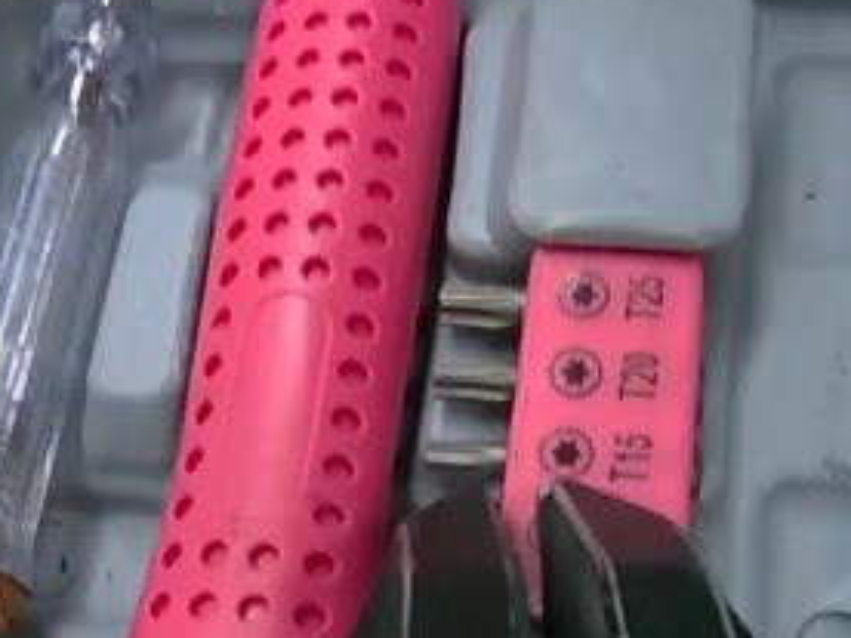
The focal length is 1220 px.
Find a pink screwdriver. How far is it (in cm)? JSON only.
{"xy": [275, 522], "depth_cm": 10.1}
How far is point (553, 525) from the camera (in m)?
0.098
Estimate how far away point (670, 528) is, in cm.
9.3
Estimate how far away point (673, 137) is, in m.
0.108
